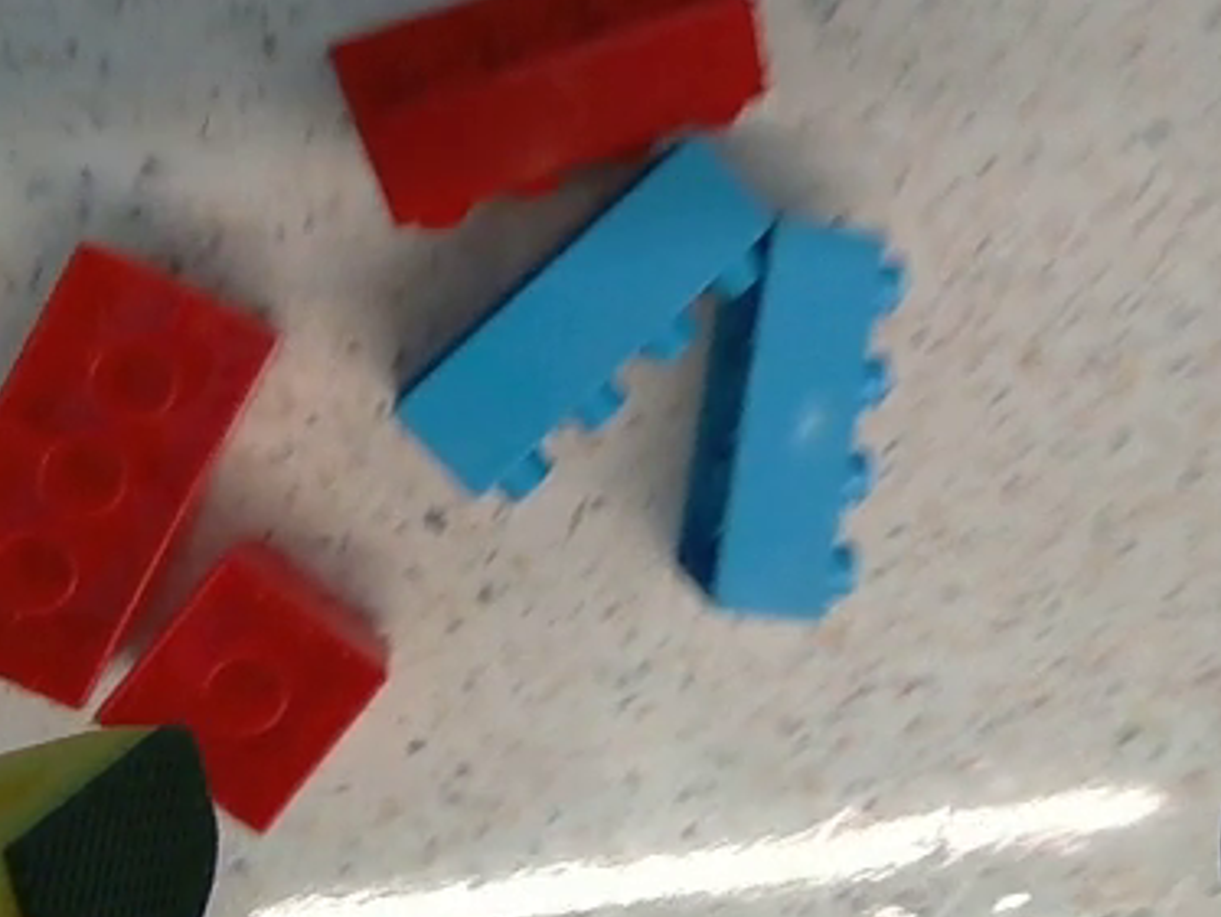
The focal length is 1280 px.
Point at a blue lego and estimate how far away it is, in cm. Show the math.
Position in the image: (677, 236)
Edges: (443, 461), (743, 185)
Apparent size = √((743 - 443)² + (461 - 185)²) = 408 px
True size ≈ 6.3 cm
Depth = focal length × true size / apparent size = 1280 × 6.3 / 408 = 19.8 cm
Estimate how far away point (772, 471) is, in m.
0.20
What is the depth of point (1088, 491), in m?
0.25
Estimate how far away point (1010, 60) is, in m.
0.24
